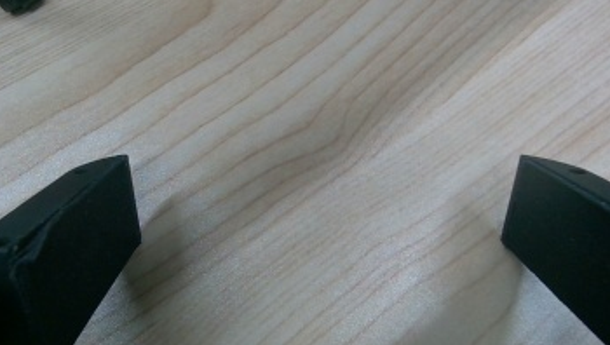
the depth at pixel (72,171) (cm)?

8.1

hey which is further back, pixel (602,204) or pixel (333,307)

pixel (333,307)

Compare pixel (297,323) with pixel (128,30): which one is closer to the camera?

pixel (297,323)

